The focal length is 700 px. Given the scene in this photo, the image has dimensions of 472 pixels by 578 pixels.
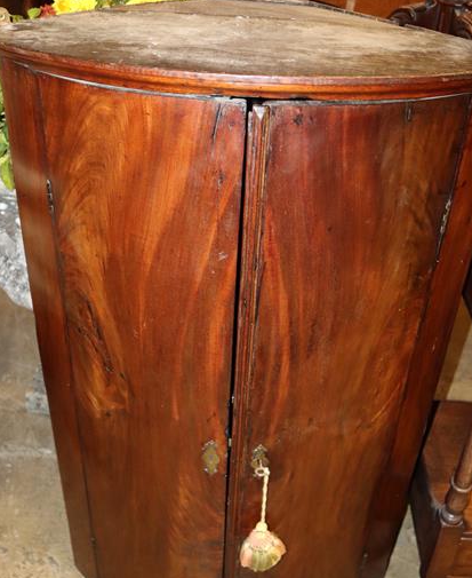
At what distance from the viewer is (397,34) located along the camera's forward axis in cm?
111

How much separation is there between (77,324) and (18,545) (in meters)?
0.88

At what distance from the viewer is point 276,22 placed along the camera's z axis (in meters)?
1.18

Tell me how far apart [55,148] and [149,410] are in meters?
0.44

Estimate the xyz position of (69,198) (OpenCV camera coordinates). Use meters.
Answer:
(-0.24, -0.13, 1.02)

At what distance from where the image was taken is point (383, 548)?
1.50 meters

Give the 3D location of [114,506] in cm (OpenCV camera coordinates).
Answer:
(-24, 42, 135)

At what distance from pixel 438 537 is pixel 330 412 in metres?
0.50

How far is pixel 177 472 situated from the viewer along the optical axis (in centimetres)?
120

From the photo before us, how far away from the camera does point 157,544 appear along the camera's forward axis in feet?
4.37

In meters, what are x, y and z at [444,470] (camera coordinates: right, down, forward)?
(0.48, 0.41, 1.57)

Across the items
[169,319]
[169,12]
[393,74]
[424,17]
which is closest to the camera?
[393,74]

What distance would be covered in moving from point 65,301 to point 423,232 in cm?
57

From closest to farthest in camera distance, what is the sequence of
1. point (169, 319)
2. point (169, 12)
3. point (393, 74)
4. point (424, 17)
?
point (393, 74) → point (169, 319) → point (169, 12) → point (424, 17)

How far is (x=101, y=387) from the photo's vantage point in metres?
1.19

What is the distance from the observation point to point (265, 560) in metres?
1.20

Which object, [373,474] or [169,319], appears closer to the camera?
[169,319]

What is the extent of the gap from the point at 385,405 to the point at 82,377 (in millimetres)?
526

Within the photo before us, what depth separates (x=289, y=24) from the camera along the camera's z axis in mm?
1160

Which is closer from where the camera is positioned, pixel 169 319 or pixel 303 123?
pixel 303 123

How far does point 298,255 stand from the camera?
3.16 ft

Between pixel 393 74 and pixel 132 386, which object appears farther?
pixel 132 386

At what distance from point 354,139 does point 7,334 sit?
1958mm
